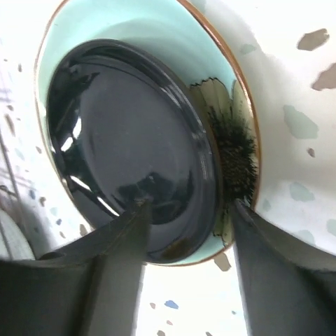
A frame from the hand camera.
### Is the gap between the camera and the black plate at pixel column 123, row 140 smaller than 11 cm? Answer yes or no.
No.

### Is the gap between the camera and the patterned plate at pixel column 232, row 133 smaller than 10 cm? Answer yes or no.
No.

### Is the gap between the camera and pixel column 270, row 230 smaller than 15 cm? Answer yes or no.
Yes.

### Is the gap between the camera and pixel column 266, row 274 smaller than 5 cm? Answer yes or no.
No.

